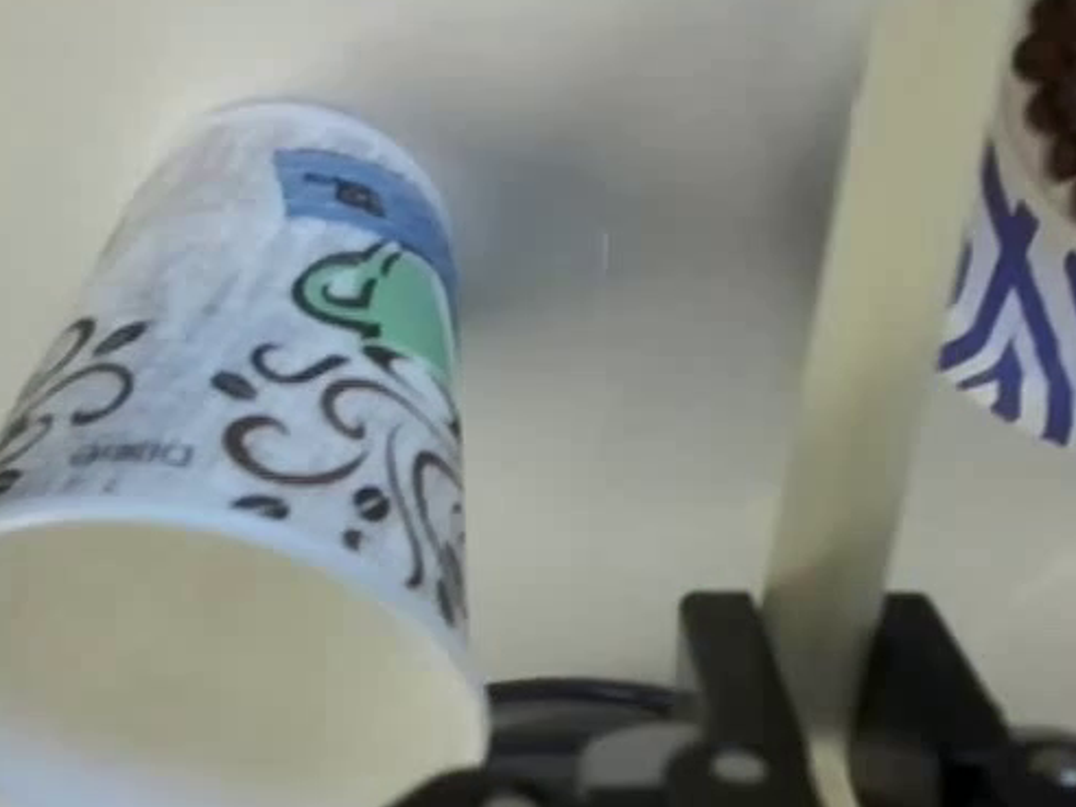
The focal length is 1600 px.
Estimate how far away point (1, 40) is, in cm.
28.2
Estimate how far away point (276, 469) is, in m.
0.216
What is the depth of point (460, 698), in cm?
22.7
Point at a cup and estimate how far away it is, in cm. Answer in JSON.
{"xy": [176, 661], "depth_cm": 26.9}
